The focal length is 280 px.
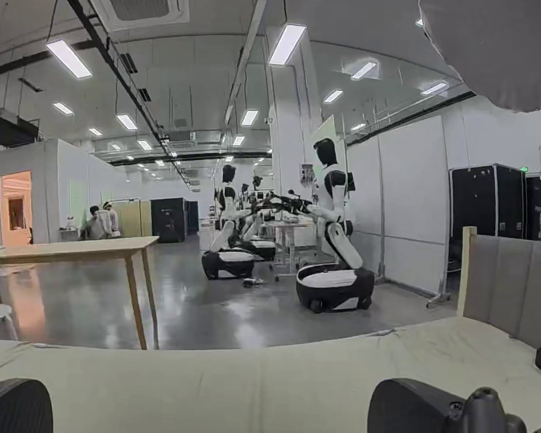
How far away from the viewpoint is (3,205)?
16.223ft

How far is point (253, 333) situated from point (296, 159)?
4558mm

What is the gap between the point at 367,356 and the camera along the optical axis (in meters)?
0.793

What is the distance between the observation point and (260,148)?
8831 mm

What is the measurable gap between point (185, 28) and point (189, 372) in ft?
22.330

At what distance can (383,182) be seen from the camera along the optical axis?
3.282 m

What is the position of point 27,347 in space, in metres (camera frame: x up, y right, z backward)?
(-0.474, -0.872, -0.671)

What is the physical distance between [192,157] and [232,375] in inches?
312.34

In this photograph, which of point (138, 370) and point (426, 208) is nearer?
point (138, 370)

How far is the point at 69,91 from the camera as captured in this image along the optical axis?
21.436ft

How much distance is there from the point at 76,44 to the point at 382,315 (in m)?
5.253

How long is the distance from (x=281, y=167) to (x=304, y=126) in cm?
106.9

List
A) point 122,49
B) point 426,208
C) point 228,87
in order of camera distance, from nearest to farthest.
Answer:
point 426,208
point 122,49
point 228,87

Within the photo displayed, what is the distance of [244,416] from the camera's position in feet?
1.697

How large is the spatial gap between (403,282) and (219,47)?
6491 mm

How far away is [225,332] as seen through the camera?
6.647 feet

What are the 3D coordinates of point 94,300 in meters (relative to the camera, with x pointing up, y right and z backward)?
(-0.980, -2.046, -2.736)

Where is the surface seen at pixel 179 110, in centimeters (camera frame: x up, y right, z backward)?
(350.6, -282.1, -838.9)

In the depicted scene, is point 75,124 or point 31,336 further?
point 75,124

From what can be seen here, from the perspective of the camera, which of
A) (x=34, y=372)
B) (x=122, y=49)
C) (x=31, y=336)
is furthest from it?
(x=122, y=49)

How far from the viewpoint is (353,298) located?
2365 millimetres

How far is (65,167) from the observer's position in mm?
5688
